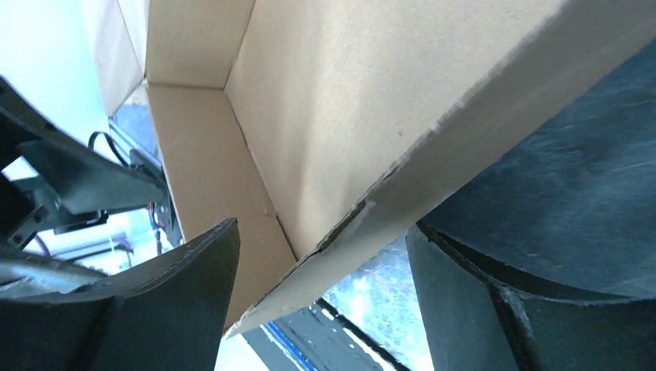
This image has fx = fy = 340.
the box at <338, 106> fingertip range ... 61 mm.
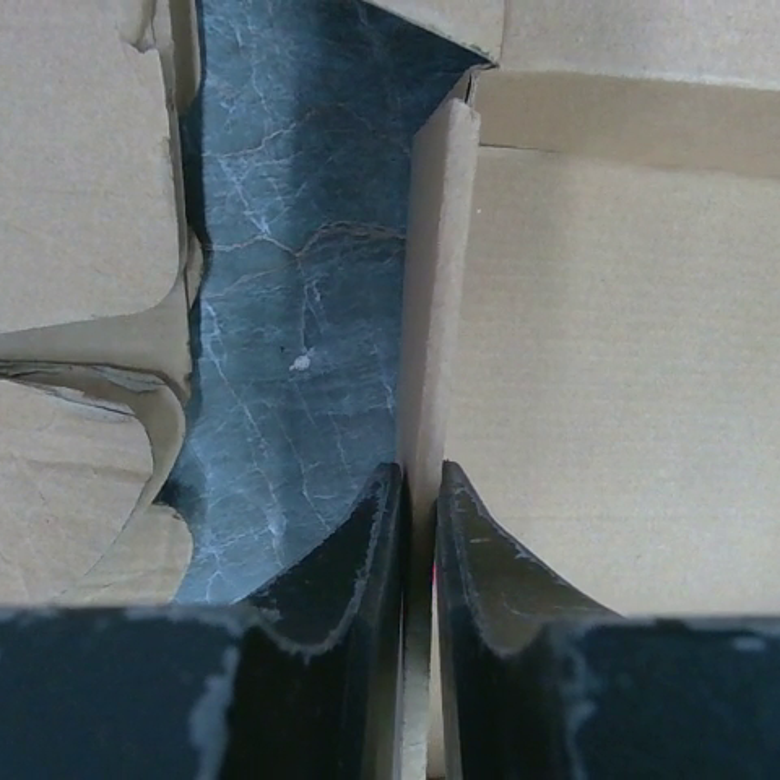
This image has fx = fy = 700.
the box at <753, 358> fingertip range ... 104 mm.
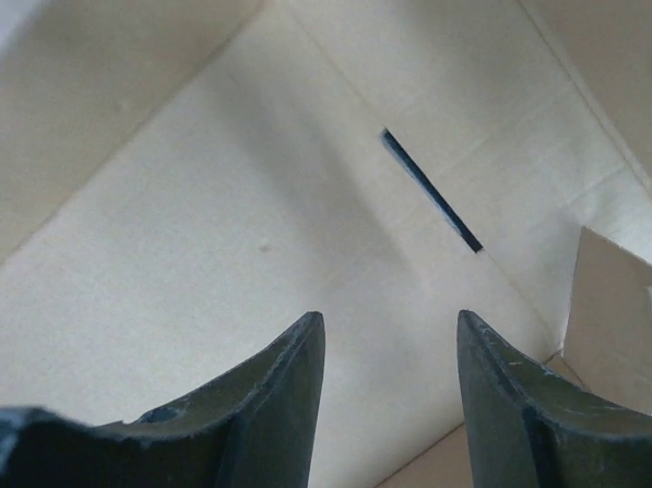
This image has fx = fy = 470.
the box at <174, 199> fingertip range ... 105 mm.
